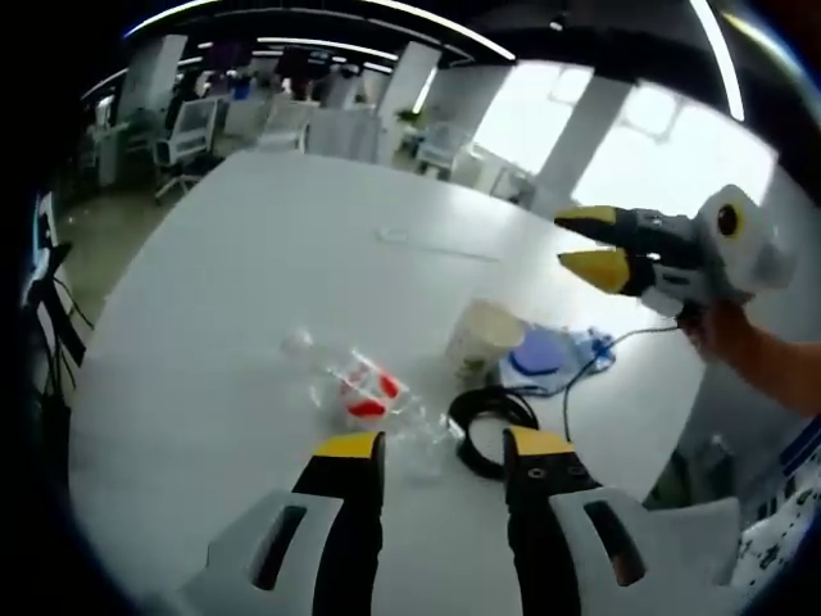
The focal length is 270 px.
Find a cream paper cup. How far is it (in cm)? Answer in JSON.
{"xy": [489, 333], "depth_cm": 27.1}
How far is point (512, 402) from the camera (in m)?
0.306
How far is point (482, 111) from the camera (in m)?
3.525
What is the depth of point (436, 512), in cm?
19.1
